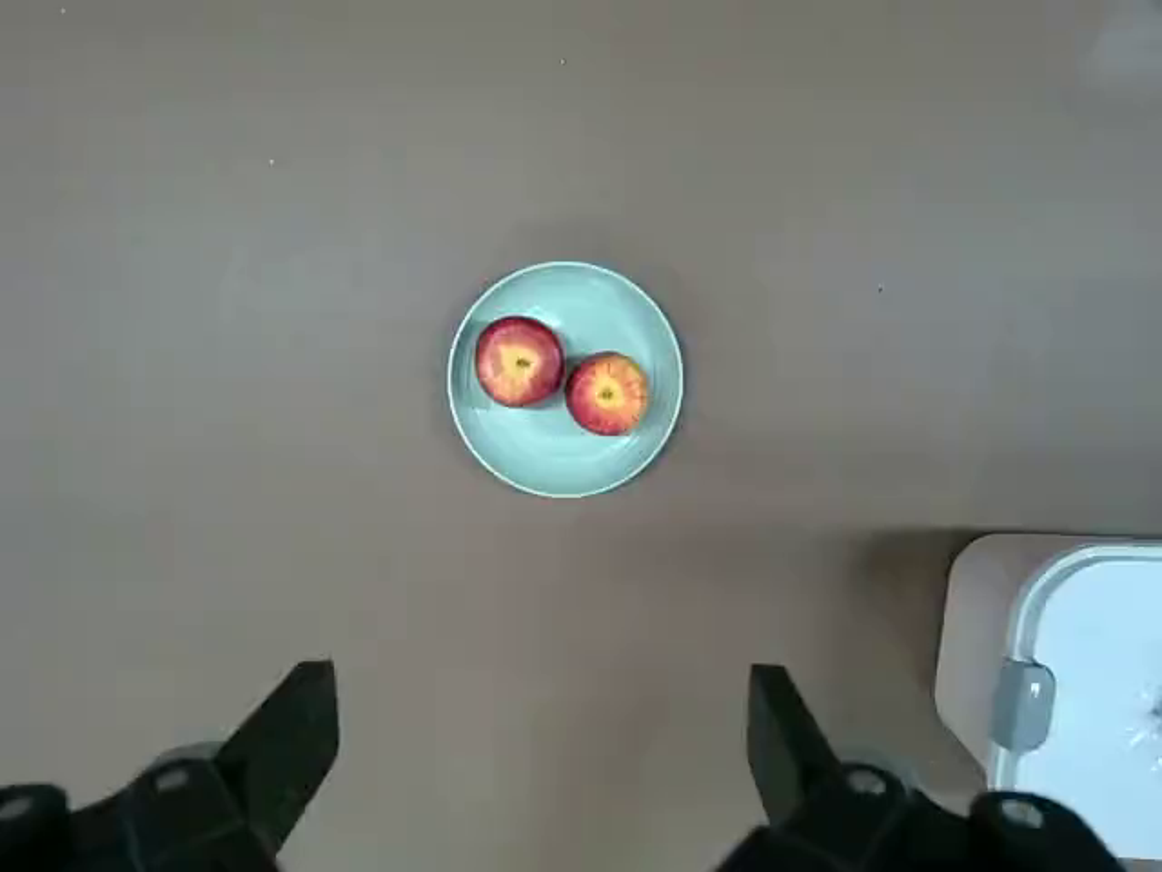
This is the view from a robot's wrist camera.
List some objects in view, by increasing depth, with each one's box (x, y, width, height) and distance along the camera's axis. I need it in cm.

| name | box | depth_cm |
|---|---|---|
| white plastic container | [935, 534, 227, 325] | 50.9 |
| red apple | [476, 316, 89, 91] | 54.4 |
| red apple | [565, 352, 83, 84] | 55.4 |
| light blue plate | [448, 262, 235, 236] | 60.3 |

